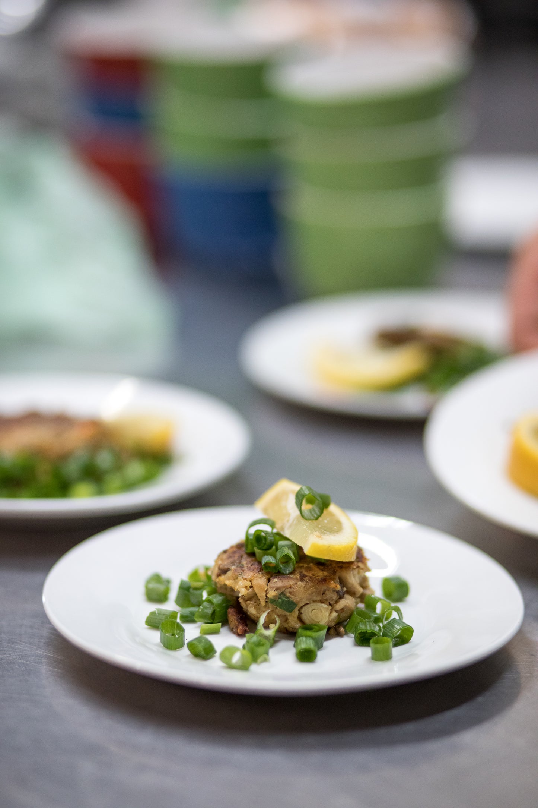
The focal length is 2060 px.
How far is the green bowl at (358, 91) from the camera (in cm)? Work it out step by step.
Endpoints: (273, 86), (464, 72)
Physical span ~ 13.8 cm
Span in pixels = sqrt((464 - 273)**2 + (86 - 72)**2) = 192 px
Depth = focal length * physical span / span in pixels = 2060 * 13.8 / 192 = 148.1 cm
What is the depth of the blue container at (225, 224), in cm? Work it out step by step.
Endpoints: (165, 224), (275, 224)
Physical span ~ 8.9 cm
Span in pixels = 275 - 165 = 110 px
Depth = focal length * physical span / span in pixels = 2060 * 8.9 / 110 = 166.7 cm
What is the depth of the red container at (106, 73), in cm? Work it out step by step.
Endpoints: (77, 72), (145, 74)
Physical span ~ 5.6 cm
Span in pixels = sqrt((145 - 77)**2 + (74 - 72)**2) = 68 px
Depth = focal length * physical span / span in pixels = 2060 * 5.6 / 68 = 169.6 cm
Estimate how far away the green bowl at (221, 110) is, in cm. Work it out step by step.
Endpoints: (153, 105), (277, 124)
Physical span ~ 9.7 cm
Span in pixels = sqrt((277 - 153)**2 + (124 - 105)**2) = 125 px
Depth = focal length * physical span / span in pixels = 2060 * 9.7 / 125 = 159.9 cm
